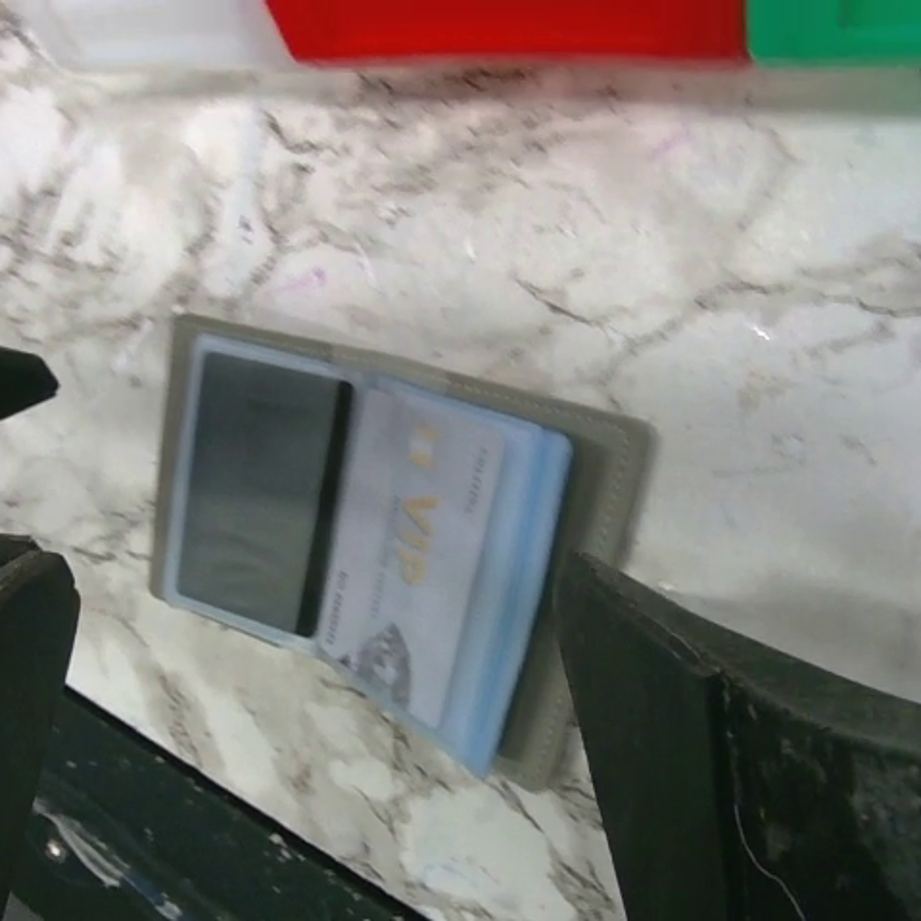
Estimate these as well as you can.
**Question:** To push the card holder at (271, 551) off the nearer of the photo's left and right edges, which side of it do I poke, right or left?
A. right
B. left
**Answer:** A

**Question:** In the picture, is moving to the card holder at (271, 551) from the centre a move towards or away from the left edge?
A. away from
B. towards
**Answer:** B

